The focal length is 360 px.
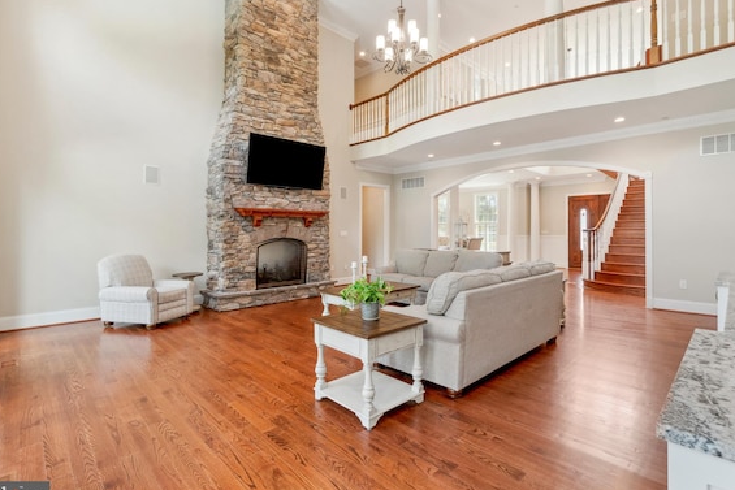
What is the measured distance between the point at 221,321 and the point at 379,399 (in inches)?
131

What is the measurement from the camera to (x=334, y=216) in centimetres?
807

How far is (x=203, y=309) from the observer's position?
5899 millimetres

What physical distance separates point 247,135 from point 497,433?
548 cm

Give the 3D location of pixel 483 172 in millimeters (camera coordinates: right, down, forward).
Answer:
(2498, -1576, 7737)

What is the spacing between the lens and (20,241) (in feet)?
15.4

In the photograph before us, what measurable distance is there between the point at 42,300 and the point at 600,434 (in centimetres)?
628

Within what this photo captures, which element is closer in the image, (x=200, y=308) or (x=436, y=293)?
(x=436, y=293)

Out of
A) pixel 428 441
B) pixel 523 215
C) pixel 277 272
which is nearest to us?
pixel 428 441

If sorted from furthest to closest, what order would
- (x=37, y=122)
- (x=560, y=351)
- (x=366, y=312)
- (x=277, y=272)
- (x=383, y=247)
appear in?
(x=383, y=247) > (x=277, y=272) > (x=37, y=122) > (x=560, y=351) > (x=366, y=312)

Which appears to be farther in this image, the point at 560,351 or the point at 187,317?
the point at 187,317

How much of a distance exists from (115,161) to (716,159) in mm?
8666

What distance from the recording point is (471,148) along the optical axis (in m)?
7.13

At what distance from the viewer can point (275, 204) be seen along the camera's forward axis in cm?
639

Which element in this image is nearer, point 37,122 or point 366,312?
point 366,312

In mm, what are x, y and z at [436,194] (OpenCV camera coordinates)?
(1653, -1221, 8622)

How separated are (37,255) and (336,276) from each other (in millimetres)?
4972

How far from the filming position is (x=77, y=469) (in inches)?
80.1

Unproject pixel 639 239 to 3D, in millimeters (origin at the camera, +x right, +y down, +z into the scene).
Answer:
(5827, -120, 7666)

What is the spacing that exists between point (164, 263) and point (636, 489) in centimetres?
611

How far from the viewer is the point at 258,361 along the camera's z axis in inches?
142

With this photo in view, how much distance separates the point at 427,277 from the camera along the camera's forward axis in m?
5.96

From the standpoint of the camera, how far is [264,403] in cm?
275
